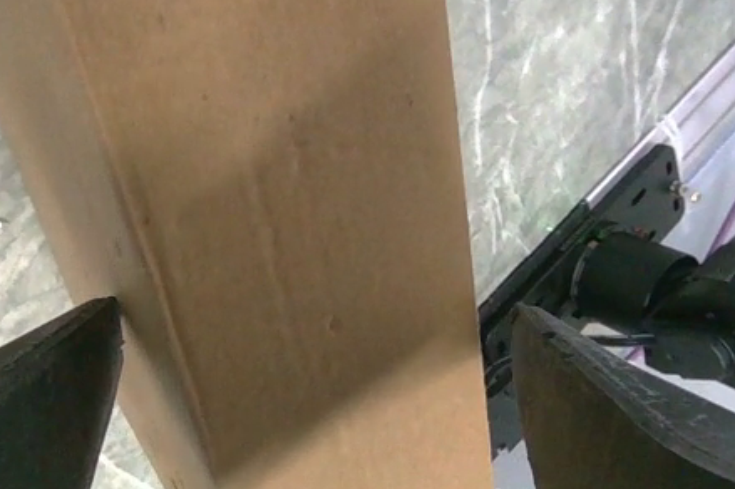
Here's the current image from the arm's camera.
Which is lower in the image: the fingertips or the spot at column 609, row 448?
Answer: The spot at column 609, row 448.
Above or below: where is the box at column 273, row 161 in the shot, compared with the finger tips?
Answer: Above.
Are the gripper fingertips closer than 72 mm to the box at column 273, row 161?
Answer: Yep.
